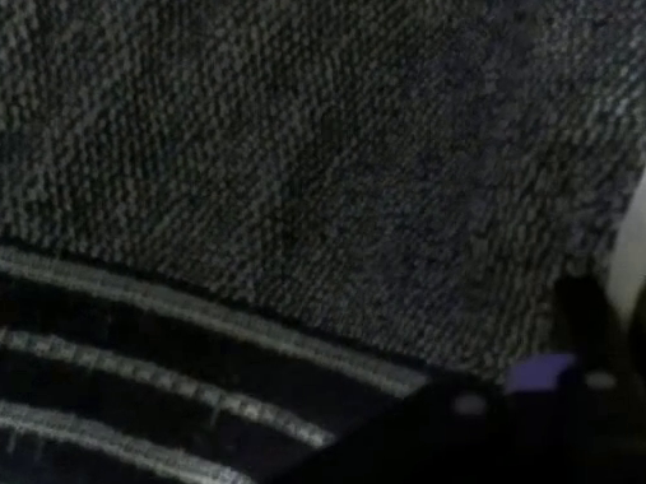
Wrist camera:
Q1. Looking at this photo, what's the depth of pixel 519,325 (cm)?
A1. ~16.9 cm.

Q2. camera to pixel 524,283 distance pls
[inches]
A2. ~6.7 in.

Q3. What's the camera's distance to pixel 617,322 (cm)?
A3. ~14.4 cm.

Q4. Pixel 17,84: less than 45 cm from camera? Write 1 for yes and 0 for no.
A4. 1

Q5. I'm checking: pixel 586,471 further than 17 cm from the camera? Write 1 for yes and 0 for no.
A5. 0

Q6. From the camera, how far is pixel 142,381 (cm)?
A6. ~23.3 cm.

